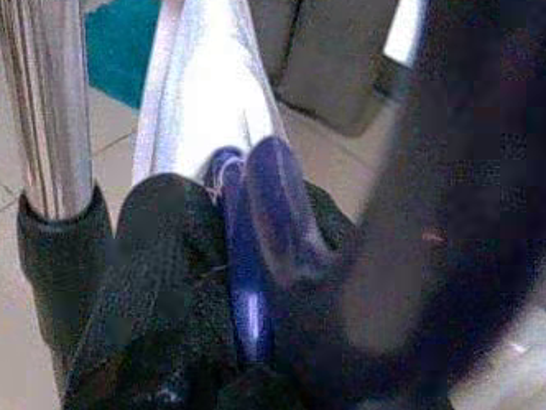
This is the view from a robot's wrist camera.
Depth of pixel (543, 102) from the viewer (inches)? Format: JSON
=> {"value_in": 2.5}
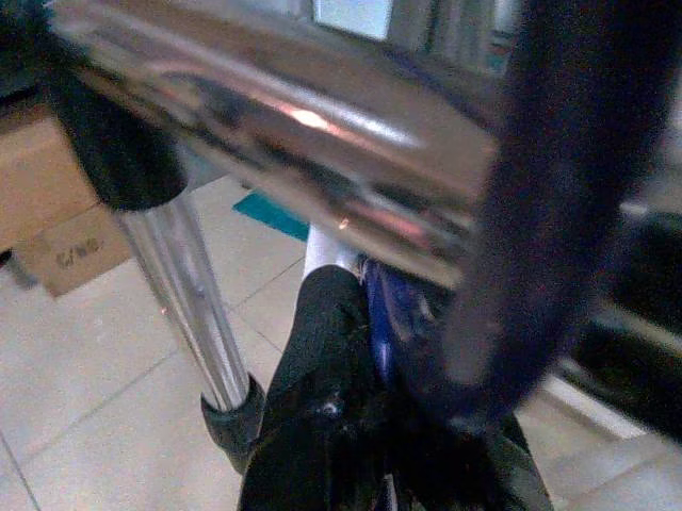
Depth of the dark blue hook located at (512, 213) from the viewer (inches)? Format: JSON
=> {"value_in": 2.4}
